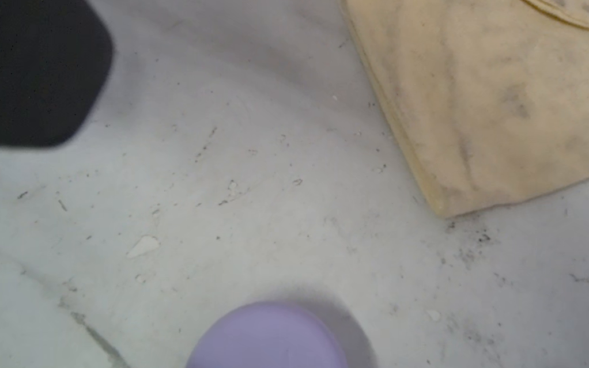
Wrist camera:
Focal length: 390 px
Query: Depth of the spot at pixel <49, 246> from the viewer? Answer in a sentence.
Result: Its depth is about 15.0 centimetres.
Query: camera to the spot at pixel <66, 215> distance pls
Tell me briefly.
Result: Approximately 15.5 centimetres.
Query: The spot at pixel <545, 278>: less than 20 centimetres from camera?
Result: Yes
Query: From where this photo was taken, how far away is the spot at pixel <482, 288>? Tell me briefly.
Result: Maybe 13.5 centimetres.
Query: Distance of the spot at pixel <450, 347> from camera < 6 centimetres?
Result: No
Query: Would the spot at pixel <487, 239> be more than 6.6 centimetres from the camera in this shot?
Result: Yes
Query: i need the depth for the spot at pixel <578, 227>
Tell me briefly.
Result: Somewhere near 14.3 centimetres.
Query: What's the as-the-crow-flies distance from the spot at pixel <578, 227> to the spot at pixel <450, 347>? Tell me briefly.
Result: 7.1 centimetres or so.
